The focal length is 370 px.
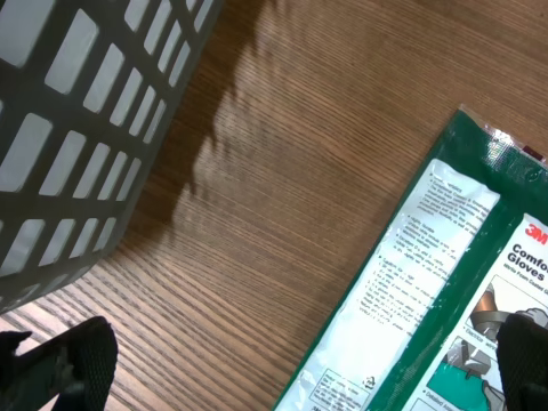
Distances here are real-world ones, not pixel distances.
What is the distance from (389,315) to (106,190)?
185mm

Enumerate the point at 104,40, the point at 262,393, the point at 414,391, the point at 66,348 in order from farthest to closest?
the point at 262,393 → the point at 414,391 → the point at 104,40 → the point at 66,348

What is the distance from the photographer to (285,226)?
25.9 cm

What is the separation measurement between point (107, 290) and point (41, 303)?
4.7 centimetres

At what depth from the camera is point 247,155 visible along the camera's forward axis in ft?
0.868

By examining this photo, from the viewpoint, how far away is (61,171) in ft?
0.529

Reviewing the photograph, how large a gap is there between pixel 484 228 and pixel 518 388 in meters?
0.177

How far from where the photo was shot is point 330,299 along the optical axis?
253mm

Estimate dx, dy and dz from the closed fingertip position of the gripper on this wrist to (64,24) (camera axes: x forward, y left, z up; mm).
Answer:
(32, 76, 93)

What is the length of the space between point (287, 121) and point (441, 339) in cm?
17.9

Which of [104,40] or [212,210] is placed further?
[212,210]

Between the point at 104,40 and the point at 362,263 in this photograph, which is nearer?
the point at 104,40

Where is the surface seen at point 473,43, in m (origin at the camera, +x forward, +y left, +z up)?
(0.256, -0.145, 0.118)

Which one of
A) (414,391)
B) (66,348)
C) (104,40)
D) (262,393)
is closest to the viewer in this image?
(66,348)

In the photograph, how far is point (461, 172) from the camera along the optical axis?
24.4cm

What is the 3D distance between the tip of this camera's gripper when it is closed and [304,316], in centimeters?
16.6

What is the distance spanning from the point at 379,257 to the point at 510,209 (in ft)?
0.310

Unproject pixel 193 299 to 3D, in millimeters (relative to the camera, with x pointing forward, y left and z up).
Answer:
(262, 55, -65)

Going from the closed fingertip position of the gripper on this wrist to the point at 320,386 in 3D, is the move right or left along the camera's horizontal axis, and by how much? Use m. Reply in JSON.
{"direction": "right", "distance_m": 0.021}

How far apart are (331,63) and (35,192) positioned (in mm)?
200

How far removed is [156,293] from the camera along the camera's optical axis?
0.868ft

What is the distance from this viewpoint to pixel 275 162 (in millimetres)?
263

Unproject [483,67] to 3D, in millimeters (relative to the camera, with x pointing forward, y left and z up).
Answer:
(254, -152, 100)

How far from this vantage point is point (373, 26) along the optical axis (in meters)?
0.263

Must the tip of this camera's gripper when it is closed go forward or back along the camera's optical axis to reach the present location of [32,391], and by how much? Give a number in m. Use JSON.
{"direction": "back", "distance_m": 0.024}

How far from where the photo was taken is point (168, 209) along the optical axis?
26.7 centimetres
